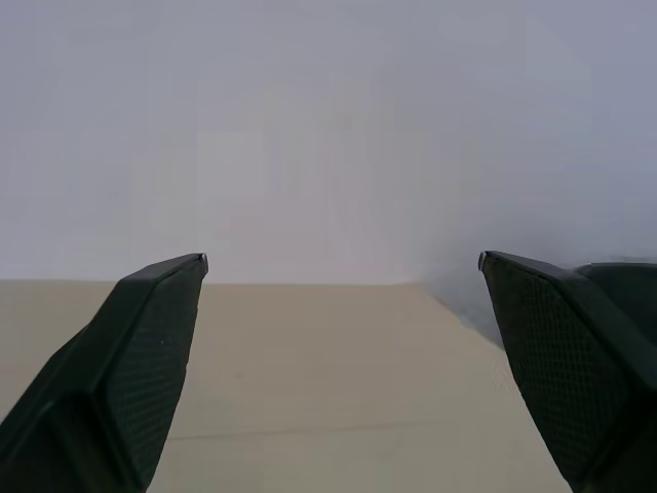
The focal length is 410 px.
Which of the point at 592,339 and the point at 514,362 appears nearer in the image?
the point at 592,339

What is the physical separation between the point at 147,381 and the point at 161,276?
19mm

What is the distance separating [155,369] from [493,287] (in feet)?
0.253

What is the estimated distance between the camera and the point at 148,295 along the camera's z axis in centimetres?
7.0

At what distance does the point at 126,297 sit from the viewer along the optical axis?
0.071 metres

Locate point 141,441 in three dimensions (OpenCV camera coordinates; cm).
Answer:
(-3.0, 3.3, 6.7)

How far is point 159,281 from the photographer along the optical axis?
0.245 ft

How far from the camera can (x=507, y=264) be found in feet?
0.296

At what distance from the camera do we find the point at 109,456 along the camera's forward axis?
0.062 meters

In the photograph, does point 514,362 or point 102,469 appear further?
point 514,362

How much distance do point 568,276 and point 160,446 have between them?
0.275 ft

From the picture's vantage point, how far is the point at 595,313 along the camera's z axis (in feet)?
0.218

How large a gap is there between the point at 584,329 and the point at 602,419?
1.4 centimetres

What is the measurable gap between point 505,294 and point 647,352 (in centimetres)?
3.2

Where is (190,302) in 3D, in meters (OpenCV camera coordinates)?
(-0.030, 0.013, 0.093)

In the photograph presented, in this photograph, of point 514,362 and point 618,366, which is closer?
point 618,366

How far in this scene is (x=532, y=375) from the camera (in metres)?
0.080

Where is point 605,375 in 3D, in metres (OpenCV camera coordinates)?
(0.043, 0.019, 0.060)

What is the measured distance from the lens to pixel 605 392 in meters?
0.060

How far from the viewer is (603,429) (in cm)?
6.1

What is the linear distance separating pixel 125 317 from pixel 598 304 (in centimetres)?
7.9
